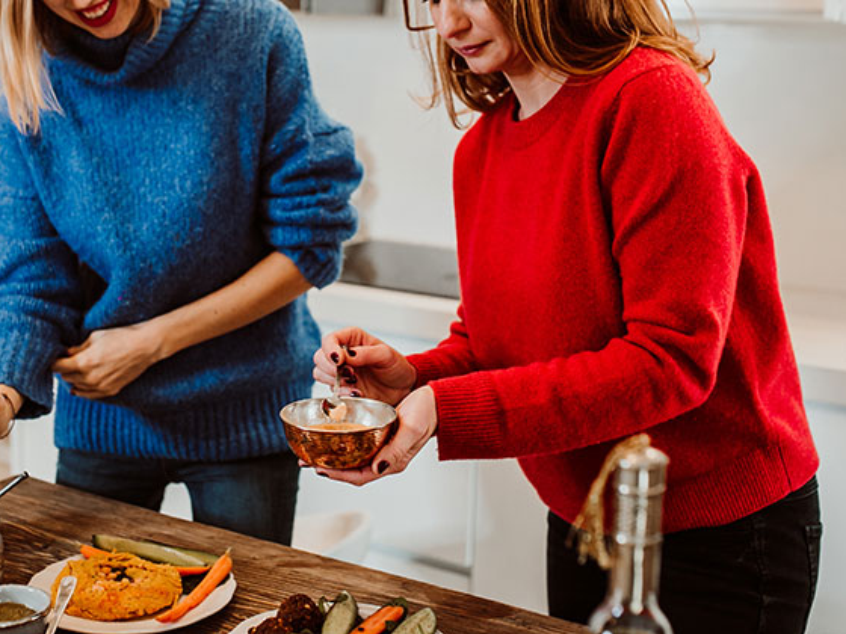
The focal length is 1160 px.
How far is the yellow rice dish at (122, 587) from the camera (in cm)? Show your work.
Endpoints: (68, 600), (182, 591)
Actual span: about 12.5 cm
Span in the image = sqrt((182 - 68)^2 + (600 - 591)^2) = 114 px
Distance from the camera = focal length * actual span / span in the image = 1160 * 12.5 / 114 = 127.2 cm
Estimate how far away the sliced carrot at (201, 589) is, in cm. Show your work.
Endpoints: (159, 622), (230, 553)
Actual span: about 11.2 cm
Span in the image = sqrt((230 - 159)^2 + (622 - 553)^2) = 99 px
Distance from the camera = focal length * actual span / span in the image = 1160 * 11.2 / 99 = 131.2 cm
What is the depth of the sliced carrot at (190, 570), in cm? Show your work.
Endpoints: (176, 569), (210, 568)
Actual span: about 3.9 cm
Span in the image = sqrt((210 - 176)^2 + (569 - 568)^2) = 34 px
Distance from the camera = focal length * actual span / span in the image = 1160 * 3.9 / 34 = 133.1 cm
